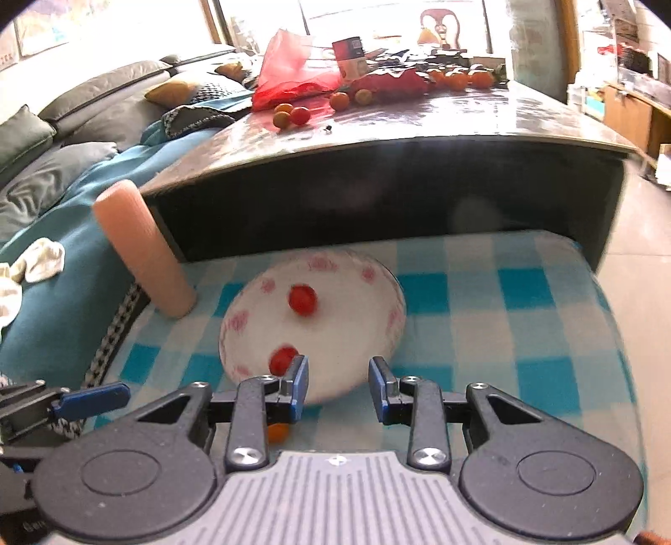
### Compare the surface at (235, 520) with the surface at (245, 153): which one is closer to the camera? Tell me briefly.
the surface at (235, 520)

### Compare the surface at (302, 209) with the surface at (235, 247): which one is closer to the camera? Tell me briefly.
the surface at (302, 209)

### Compare the surface at (597, 393) with the surface at (166, 351): which one is closer to the camera? Tell me briefly.
the surface at (597, 393)

